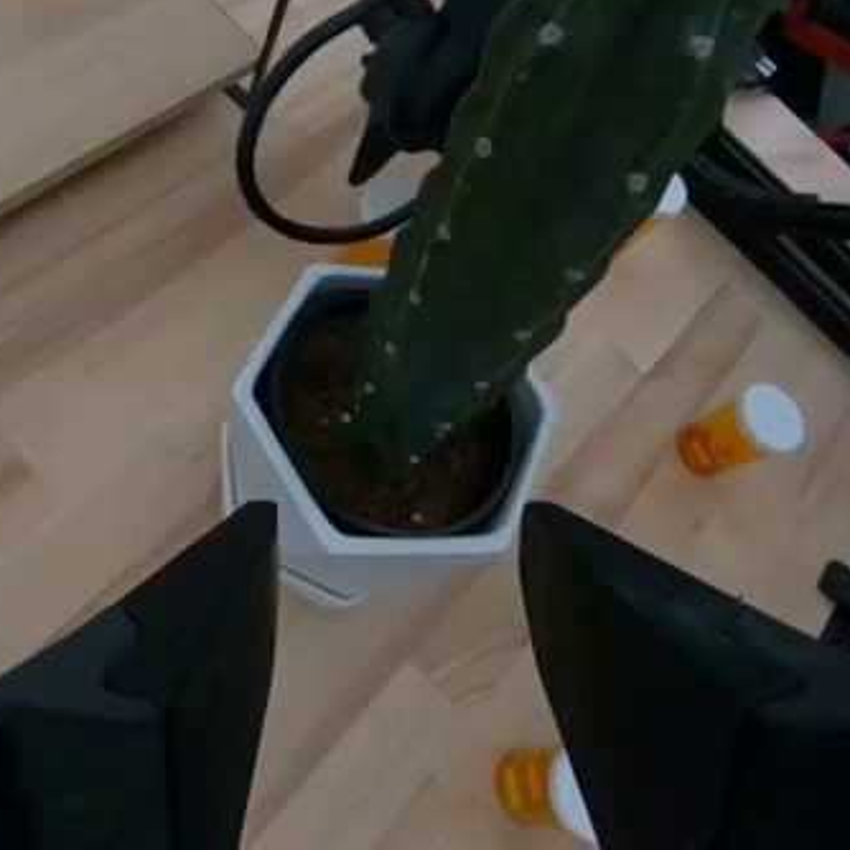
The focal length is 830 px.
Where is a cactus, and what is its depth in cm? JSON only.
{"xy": [619, 44], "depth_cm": 18.0}
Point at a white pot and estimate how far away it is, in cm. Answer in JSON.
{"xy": [324, 561], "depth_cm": 34.1}
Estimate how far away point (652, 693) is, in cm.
7.2
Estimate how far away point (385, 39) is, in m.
0.410
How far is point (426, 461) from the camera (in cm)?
35.3
